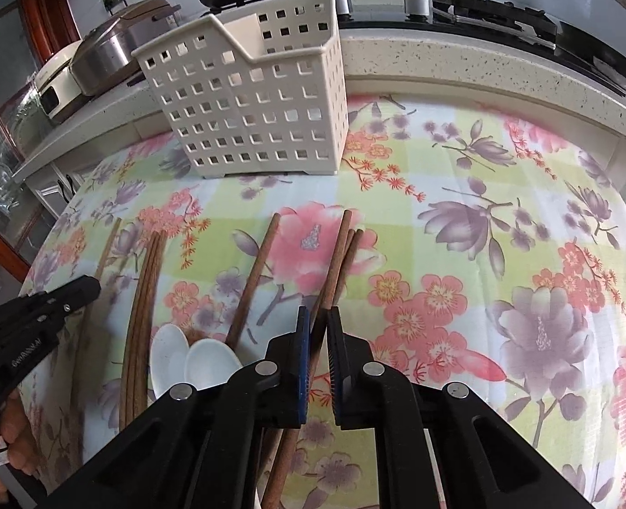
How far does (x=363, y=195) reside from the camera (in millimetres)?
199

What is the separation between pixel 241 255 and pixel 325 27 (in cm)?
20.0

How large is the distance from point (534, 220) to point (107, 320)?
0.355 m

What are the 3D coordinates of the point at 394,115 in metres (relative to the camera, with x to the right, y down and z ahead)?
(0.085, -0.146, 0.248)

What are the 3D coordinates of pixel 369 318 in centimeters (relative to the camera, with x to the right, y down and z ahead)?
(3.1, 3.6, 14.5)

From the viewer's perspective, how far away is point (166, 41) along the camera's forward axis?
0.412 ft

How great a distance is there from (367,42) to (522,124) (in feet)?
0.638

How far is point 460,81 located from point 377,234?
17.9cm

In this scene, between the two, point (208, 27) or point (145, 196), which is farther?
point (145, 196)

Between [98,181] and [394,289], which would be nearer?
[394,289]

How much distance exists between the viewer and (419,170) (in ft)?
0.680

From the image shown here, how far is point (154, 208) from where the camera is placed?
0.242 meters

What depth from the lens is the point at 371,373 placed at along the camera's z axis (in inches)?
2.92

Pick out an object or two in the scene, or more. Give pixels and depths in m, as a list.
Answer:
- trio (335, 263): 0.169 m

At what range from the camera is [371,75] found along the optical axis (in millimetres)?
212

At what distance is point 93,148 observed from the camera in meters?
0.368

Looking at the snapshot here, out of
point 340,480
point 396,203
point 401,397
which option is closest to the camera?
point 401,397

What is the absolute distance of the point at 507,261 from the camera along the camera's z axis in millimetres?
147
